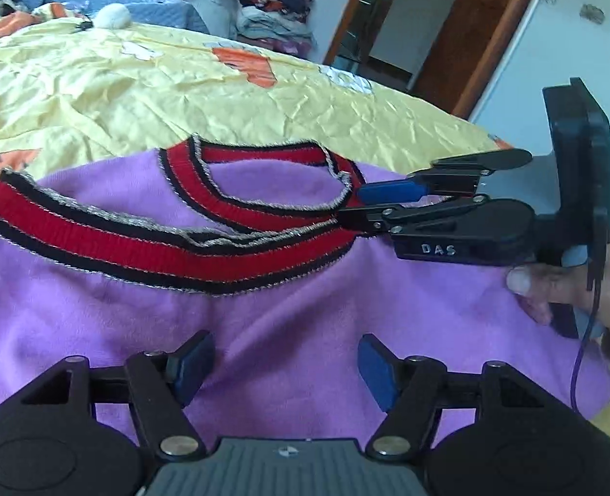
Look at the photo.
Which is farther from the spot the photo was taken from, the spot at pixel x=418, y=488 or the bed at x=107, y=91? The bed at x=107, y=91.
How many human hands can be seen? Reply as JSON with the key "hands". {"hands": 1}
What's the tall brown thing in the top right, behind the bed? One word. Door
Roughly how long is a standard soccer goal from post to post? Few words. About 7.32 metres
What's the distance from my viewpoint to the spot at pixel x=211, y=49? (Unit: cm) About 46.6 centimeters.
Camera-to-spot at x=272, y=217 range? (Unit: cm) About 22.6 centimeters.
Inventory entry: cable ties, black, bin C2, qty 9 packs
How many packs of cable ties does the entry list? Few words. 9 packs
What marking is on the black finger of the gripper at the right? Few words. The letters DAS
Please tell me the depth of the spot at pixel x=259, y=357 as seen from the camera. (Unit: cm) About 15.4 centimeters.
